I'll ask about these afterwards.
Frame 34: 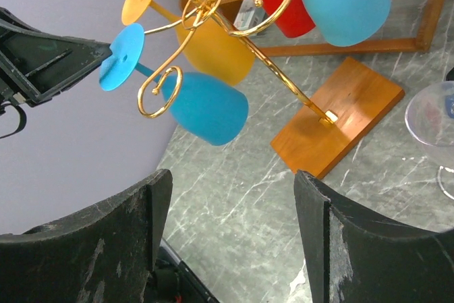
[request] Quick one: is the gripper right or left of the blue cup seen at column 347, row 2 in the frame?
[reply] left
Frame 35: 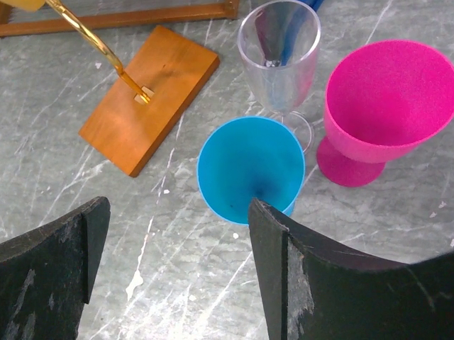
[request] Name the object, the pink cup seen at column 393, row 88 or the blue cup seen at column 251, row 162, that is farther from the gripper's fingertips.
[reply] the pink cup
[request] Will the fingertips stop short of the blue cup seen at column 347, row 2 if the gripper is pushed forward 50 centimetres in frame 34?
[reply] no
